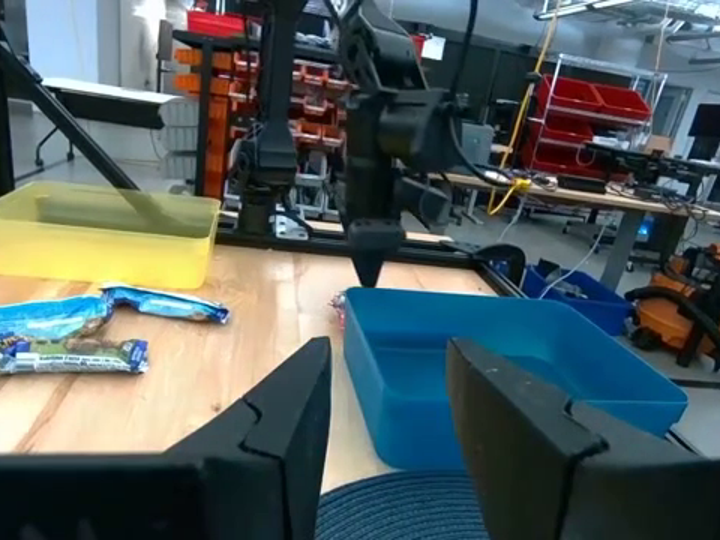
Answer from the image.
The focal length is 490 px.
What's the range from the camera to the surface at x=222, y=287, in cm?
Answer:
60.0 centimetres
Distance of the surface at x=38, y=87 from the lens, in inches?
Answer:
25.2 inches
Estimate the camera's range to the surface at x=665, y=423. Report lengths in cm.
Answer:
39.2 centimetres
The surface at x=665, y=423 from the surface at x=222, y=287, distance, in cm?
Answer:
47.5 centimetres
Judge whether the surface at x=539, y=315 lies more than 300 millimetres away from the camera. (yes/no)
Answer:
Yes
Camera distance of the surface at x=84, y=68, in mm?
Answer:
4443 millimetres
